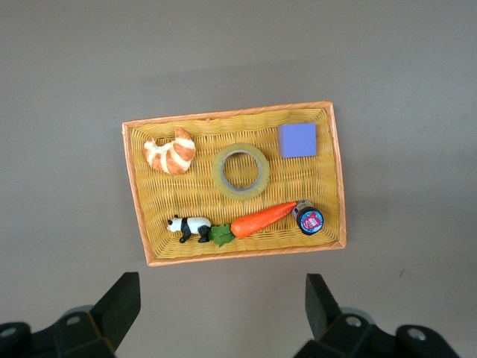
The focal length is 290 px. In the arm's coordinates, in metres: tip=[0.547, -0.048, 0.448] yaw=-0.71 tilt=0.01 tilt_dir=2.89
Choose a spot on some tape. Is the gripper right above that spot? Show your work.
Tape: at (235, 193)
Going straight down, the gripper lands at: (237, 194)
Error right in the image ≈ -0.003 m
Error up in the image ≈ 0.001 m
Image right, in the arm's axes = (cos(yaw), sin(yaw)) = (cos(-0.71), sin(-0.71)) = (0.758, -0.652)
Image up, in the arm's axes = (-sin(yaw), cos(yaw)) = (0.652, 0.758)
Move = error right · image right + error up · image up = -0.003 · (0.758, -0.652) + 0.001 · (0.652, 0.758) = (-0.002, 0.003) m
Target = tip + move = (0.547, -0.048) + (-0.002, 0.003) = (0.545, -0.045) m
Length of the move = √((-0.002)² + 0.003²) = 0.004 m
Lined up (within 0.02 m)? 0.004 < 0.02, so yes
